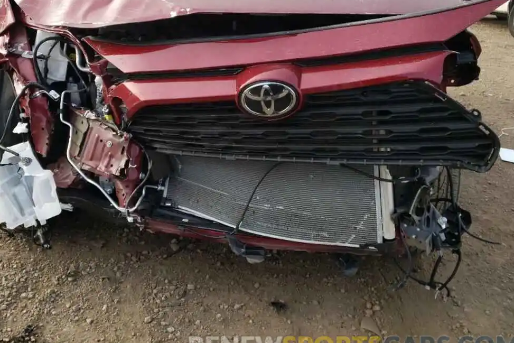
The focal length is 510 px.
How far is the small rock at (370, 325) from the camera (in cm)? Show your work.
Opposite edges: (360, 324), (381, 332)
True span ≈ 9.0 cm
Span in the image = √((381 - 360)² + (332 - 324)²) = 22 px
Depth = focal length × true span / span in the image = 510 × 9.0 / 22 = 208.6 cm
